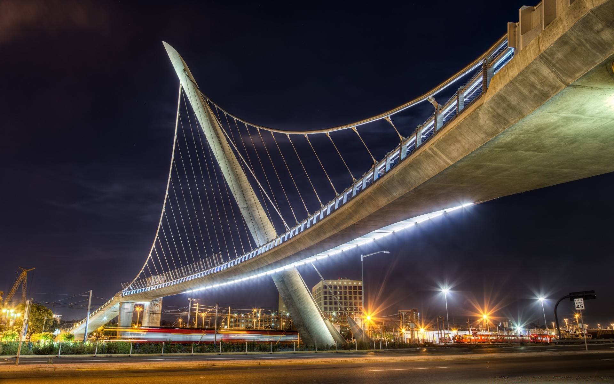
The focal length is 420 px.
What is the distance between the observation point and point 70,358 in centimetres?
2356

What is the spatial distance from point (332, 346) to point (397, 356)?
45.2 ft

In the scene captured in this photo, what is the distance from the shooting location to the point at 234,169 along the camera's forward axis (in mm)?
40906

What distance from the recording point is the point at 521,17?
10203 mm

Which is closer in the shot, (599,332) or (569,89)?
(569,89)

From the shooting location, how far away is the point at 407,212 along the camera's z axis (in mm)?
20922

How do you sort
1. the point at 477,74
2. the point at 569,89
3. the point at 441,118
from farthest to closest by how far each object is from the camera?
the point at 441,118 > the point at 477,74 > the point at 569,89

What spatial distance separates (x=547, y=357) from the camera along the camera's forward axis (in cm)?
2095

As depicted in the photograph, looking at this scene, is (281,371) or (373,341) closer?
(281,371)

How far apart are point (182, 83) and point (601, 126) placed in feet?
155

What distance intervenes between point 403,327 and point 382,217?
40853mm

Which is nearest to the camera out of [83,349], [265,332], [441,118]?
[441,118]

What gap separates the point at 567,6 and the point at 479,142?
481 centimetres

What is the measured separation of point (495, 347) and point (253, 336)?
86.9 feet

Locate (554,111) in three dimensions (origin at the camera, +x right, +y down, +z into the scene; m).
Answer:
(6.19, -2.00, 10.47)

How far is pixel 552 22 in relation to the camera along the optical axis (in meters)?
8.82

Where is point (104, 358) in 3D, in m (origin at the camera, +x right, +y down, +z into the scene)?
(-11.17, 9.20, 23.11)

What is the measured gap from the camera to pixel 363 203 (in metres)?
21.7

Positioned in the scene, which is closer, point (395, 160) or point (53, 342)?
point (395, 160)

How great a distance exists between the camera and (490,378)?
12055mm

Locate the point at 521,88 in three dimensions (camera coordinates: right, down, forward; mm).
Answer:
(5280, -2540, 10320)

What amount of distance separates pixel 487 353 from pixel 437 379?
1597 cm

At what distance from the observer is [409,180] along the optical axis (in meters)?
17.2
